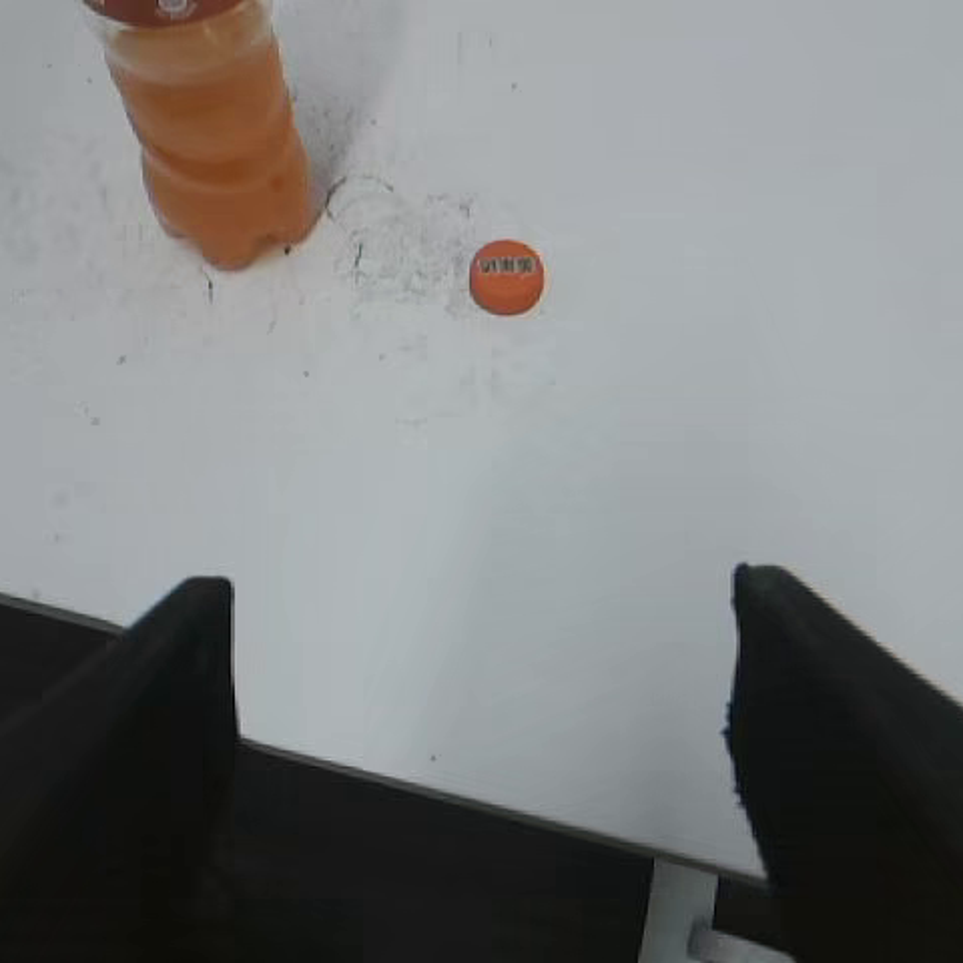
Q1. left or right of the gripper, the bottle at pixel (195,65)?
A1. That's left.

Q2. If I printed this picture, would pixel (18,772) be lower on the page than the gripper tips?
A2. Yes.

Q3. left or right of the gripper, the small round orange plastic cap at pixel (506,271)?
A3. That's right.

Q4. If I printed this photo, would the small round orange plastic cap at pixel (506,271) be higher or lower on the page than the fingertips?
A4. The small round orange plastic cap at pixel (506,271) is higher in the photo.

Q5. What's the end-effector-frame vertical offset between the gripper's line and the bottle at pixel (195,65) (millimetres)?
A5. Approximately 54mm up.

